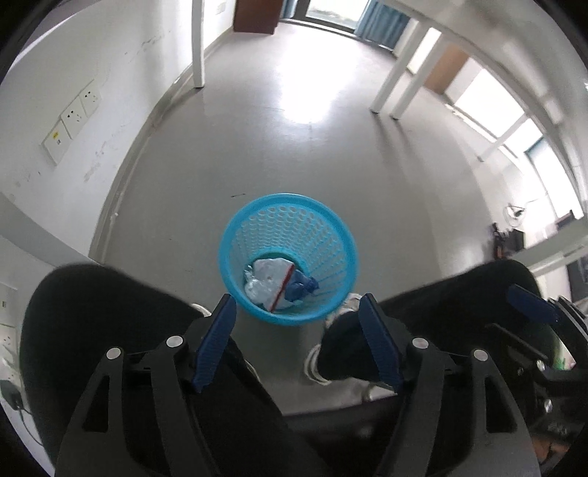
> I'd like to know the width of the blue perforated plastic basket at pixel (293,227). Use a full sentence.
For the blue perforated plastic basket at pixel (293,227), the width is 271 mm.
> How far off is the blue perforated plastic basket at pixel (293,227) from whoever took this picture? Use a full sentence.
The blue perforated plastic basket at pixel (293,227) is at a depth of 568 mm.
